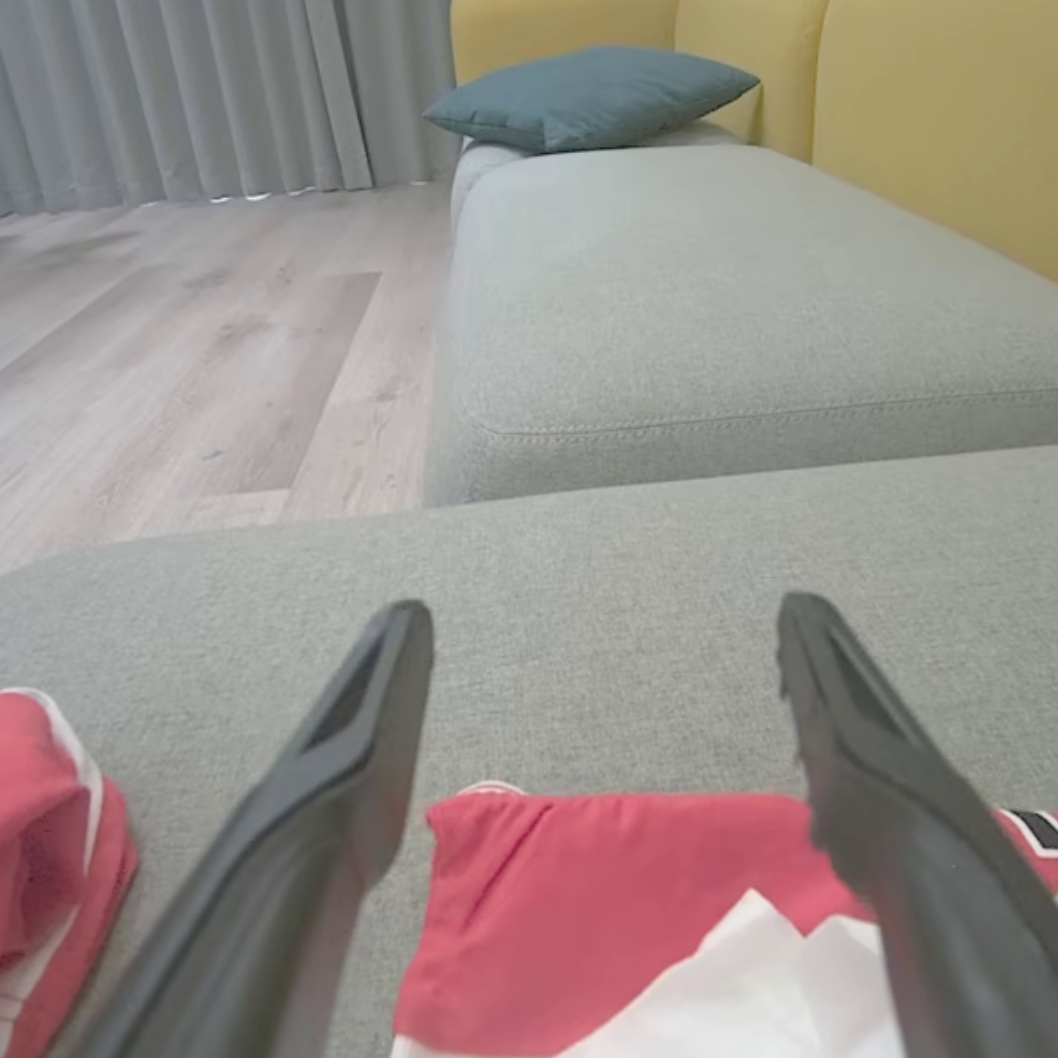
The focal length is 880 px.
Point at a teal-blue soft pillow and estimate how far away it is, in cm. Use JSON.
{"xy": [595, 99], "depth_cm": 152.7}
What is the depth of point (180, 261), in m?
2.544
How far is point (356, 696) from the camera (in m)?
0.090
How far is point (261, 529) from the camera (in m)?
0.436
